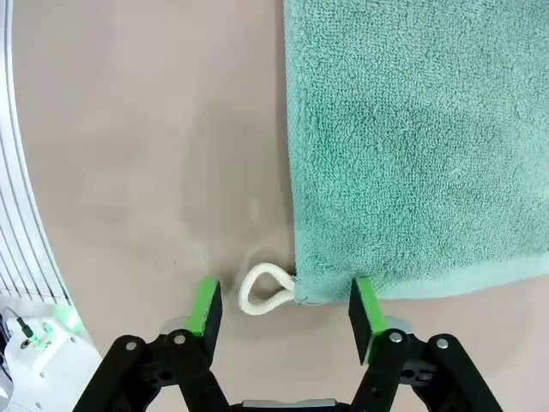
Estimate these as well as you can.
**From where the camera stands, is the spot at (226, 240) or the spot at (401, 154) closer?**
The spot at (401, 154).

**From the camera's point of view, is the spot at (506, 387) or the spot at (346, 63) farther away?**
The spot at (506, 387).

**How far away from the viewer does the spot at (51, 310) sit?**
0.343 m.

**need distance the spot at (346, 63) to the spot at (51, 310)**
0.460 m.

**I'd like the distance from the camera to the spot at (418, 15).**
0.099 m.

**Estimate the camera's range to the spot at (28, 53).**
0.105 m.

